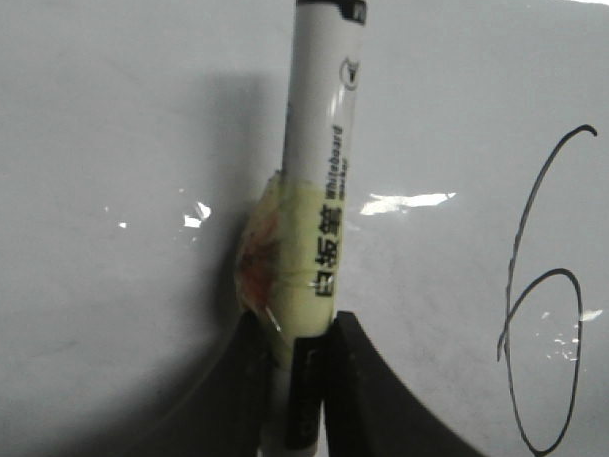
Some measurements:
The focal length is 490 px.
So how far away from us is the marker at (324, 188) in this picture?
3.6 inches
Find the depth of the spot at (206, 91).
5.1 inches
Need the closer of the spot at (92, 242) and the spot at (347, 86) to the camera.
the spot at (347, 86)
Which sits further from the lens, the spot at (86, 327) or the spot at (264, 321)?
the spot at (86, 327)
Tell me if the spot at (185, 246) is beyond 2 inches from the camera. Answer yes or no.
yes
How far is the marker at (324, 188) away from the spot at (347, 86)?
0.8 inches
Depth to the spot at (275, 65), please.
5.4 inches
